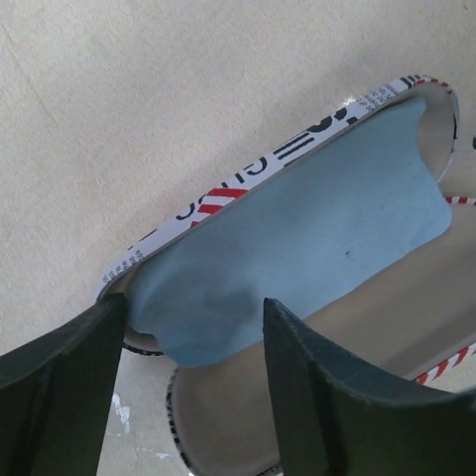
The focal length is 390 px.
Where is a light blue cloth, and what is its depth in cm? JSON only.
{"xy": [359, 202], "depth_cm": 14.6}
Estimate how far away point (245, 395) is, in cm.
15.4
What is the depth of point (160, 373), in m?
0.185
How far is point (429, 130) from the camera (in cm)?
14.8
